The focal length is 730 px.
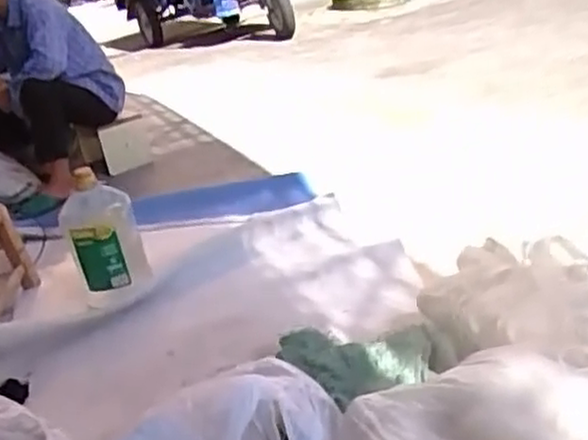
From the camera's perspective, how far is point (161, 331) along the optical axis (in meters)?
1.621

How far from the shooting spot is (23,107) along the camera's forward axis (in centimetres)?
251.5

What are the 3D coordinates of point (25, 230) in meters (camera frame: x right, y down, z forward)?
(-0.797, 0.031, 2.181)

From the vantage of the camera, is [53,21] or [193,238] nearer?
[193,238]

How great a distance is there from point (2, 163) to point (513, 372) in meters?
2.303

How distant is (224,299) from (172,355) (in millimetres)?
194

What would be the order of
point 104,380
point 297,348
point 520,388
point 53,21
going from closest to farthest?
point 520,388
point 297,348
point 104,380
point 53,21

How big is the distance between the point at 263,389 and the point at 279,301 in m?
0.783

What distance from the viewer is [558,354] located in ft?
3.258

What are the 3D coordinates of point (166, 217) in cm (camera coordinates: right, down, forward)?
(-40.8, -0.9, 235.0)

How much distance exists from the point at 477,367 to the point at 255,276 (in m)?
0.883

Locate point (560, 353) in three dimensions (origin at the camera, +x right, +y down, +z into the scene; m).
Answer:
(0.361, 0.182, 0.991)

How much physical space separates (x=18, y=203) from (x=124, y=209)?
105.5 cm

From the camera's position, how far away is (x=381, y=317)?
1.534m

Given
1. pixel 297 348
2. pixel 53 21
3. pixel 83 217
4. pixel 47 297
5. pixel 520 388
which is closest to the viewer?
pixel 520 388

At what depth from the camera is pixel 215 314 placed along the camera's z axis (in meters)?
1.639

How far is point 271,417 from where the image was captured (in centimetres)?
90.8

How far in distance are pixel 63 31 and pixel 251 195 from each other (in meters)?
0.885

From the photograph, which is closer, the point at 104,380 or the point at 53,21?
the point at 104,380

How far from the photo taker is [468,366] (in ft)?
3.142

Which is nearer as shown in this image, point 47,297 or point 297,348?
point 297,348

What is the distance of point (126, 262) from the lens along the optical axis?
5.853 ft

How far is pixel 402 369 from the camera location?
1290 millimetres
